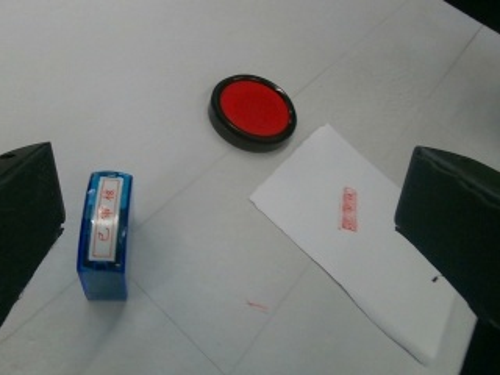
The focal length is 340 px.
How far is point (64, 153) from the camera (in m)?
0.21
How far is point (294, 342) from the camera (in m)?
0.19
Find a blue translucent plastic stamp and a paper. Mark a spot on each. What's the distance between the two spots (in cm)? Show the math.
Blue translucent plastic stamp: pixel (103, 230), depth ≈ 14.0 cm
Paper: pixel (327, 197), depth ≈ 24.7 cm
Difference in the image plane ≈ 13.1 cm
Depth difference = 24.7 - 14.0 = 10.7 cm
Straight-line distance = sqrt(difference in the image plane^2 + depth difference^2) = sqrt(13.1^2 + 10.7^2) = 16.9 cm
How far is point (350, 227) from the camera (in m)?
0.24
